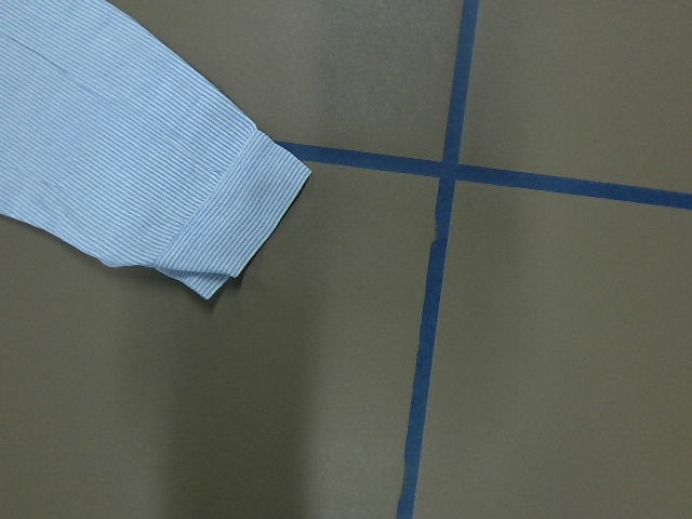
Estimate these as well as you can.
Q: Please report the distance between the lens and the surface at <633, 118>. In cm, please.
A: 31.5 centimeters
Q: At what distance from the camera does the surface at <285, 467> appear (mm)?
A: 309 millimeters
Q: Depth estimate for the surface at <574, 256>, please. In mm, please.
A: 312 millimeters
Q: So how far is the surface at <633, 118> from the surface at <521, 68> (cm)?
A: 7.7 centimeters
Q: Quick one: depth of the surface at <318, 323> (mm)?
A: 312 millimeters
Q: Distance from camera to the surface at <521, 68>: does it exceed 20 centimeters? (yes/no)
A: yes
